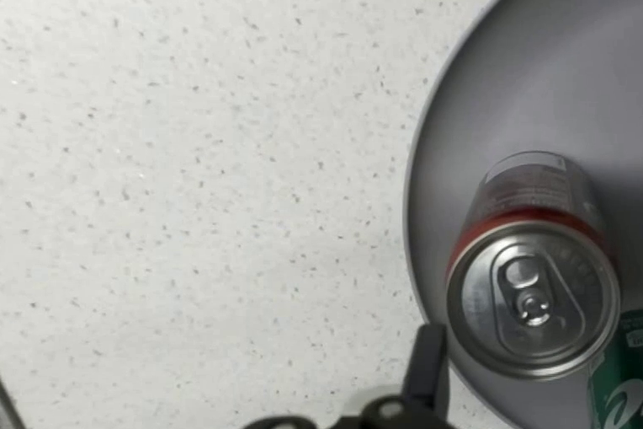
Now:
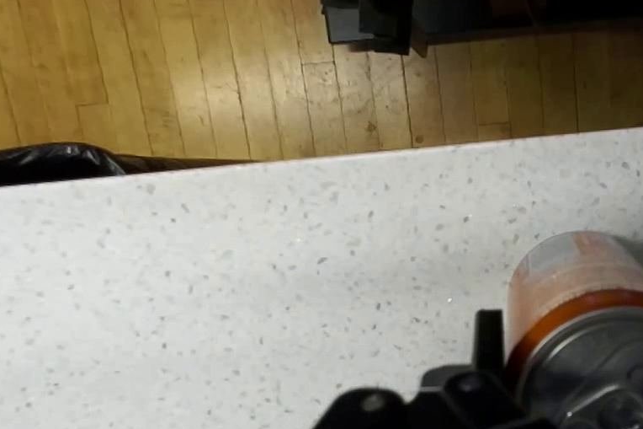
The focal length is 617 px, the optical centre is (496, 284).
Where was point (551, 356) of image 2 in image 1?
moved
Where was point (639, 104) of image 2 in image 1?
out of view
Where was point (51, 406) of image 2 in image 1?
out of view
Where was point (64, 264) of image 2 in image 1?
out of view
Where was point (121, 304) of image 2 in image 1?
out of view
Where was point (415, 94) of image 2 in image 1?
out of view
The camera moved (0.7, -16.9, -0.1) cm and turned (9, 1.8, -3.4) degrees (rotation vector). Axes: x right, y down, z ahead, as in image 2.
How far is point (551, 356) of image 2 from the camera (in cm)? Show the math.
Match in image 1: it moved, so can't triangulate
Estimated depth ≈ 15.1 cm
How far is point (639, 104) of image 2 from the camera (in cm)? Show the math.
Match in image 1: out of view, so can't triangulate
Estimated depth ≈ 112.5 cm
